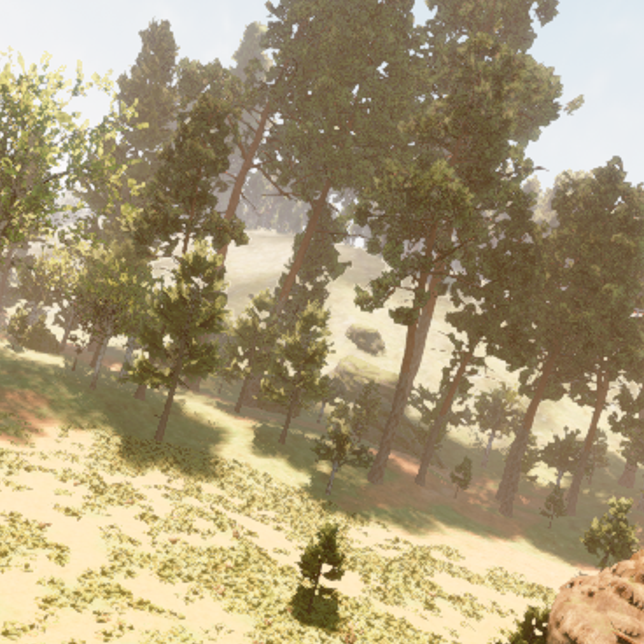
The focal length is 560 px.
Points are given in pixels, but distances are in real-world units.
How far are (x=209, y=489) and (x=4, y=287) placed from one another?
48.3m

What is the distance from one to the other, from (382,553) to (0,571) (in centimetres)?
2037

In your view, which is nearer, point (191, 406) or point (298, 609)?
point (298, 609)

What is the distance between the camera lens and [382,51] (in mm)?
56764

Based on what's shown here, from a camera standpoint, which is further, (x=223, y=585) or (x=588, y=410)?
(x=588, y=410)

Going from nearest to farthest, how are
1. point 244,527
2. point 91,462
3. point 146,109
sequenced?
point 244,527, point 91,462, point 146,109

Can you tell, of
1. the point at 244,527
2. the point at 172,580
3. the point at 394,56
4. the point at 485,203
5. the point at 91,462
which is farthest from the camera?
the point at 394,56

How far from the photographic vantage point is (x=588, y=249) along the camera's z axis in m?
48.1

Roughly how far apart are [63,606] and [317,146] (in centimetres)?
5102

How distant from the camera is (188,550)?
77.5 ft

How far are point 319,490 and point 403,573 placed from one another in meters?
11.2

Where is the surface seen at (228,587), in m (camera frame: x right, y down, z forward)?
(-3.74, 10.38, 21.15)

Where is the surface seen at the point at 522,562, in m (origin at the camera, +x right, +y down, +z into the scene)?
(13.21, 16.32, 39.29)

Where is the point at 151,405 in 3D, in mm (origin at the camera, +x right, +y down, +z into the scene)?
(-13712, 6620, 42809)

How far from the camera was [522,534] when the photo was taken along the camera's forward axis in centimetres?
4706

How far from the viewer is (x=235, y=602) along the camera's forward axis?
66.3 feet

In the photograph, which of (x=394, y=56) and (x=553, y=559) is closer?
(x=553, y=559)

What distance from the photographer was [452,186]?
128 feet

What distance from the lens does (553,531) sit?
49.2 meters

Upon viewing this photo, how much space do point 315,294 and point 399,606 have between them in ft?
143

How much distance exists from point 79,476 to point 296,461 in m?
18.1

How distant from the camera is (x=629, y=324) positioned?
50.7m

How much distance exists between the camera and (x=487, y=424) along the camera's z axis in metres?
64.7
